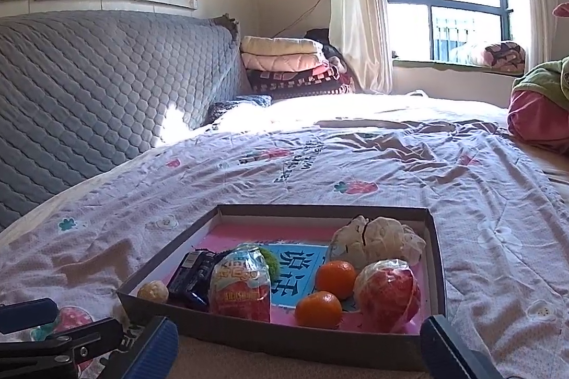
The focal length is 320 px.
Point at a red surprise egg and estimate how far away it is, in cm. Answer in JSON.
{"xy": [386, 289], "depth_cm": 22.4}
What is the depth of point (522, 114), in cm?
74.8
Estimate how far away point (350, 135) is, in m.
0.792
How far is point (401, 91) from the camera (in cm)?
255.3
